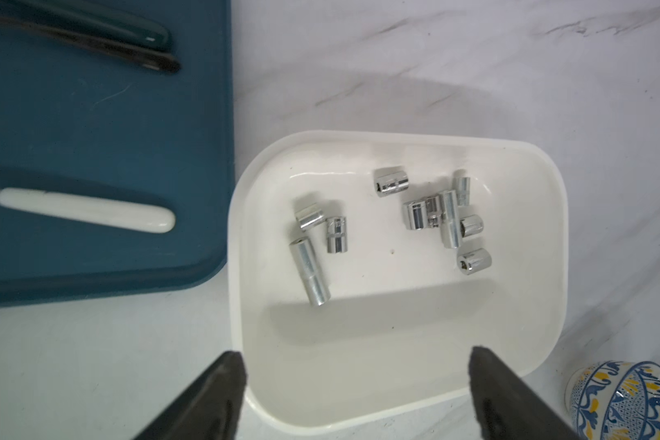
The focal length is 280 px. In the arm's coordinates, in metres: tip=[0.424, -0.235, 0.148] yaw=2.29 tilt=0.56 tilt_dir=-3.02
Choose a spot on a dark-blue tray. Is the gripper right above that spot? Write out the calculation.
Dark-blue tray: pixel (58, 118)
Spot straight below the gripper: (291, 270)
Offset right in the image ≈ -0.139 m
Offset up in the image ≈ 0.098 m
Image right, in the arm's axes = (cos(yaw), sin(yaw)) = (cos(2.29), sin(2.29)) = (-0.659, 0.752)
Image up, in the arm's axes = (-sin(yaw), cos(yaw)) = (-0.752, -0.659)
Move = offset right * image right + offset up * image up = -0.139 * (-0.659, 0.752) + 0.098 * (-0.752, -0.659) = (0.018, -0.169) m
New position = tip + move = (0.424, -0.235) + (0.018, -0.169) = (0.442, -0.404) m
Length of the move = sqrt(0.018^2 + (-0.169)^2) = 0.170 m
Lined up (within 0.02 m)? 0.170 >= 0.02, so no
